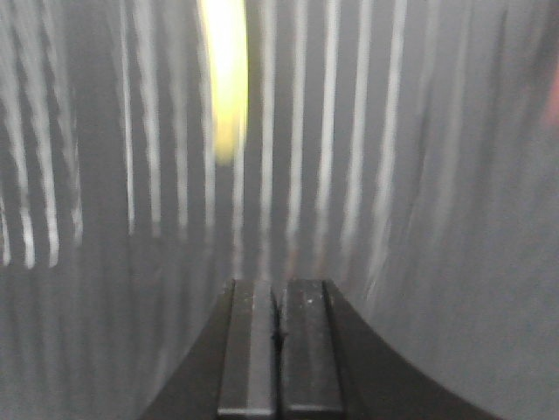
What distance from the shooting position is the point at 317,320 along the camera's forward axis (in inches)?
3.54

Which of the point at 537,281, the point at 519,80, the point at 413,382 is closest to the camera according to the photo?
the point at 413,382

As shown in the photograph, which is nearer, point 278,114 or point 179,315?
point 278,114

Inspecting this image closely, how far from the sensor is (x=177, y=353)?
0.277 m

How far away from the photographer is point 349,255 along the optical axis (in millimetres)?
251

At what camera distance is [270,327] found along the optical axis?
0.287 feet

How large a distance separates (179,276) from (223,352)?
194 millimetres

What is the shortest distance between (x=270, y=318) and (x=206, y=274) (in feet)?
0.587

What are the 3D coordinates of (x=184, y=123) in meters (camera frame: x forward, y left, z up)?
(0.244, 0.053, 0.041)

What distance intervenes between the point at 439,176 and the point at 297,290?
0.162 metres

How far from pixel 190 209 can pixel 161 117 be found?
2.18 inches

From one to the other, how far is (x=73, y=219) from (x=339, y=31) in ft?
0.621

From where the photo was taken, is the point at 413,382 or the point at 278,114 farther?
the point at 278,114

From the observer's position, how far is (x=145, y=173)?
25.5 centimetres

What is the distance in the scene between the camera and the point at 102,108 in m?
0.250

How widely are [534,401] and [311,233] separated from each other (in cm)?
17.0

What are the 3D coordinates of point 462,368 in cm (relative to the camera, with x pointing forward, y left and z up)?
(26.0, -11.0, -10.3)

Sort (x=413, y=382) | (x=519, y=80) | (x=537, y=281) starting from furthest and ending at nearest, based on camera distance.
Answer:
1. (x=537, y=281)
2. (x=519, y=80)
3. (x=413, y=382)

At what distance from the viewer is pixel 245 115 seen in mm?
239

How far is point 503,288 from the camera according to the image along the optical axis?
0.247 m

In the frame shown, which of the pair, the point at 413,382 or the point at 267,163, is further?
the point at 267,163

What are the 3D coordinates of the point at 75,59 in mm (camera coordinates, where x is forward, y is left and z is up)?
(246, 114, 77)

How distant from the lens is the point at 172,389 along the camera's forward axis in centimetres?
6.9
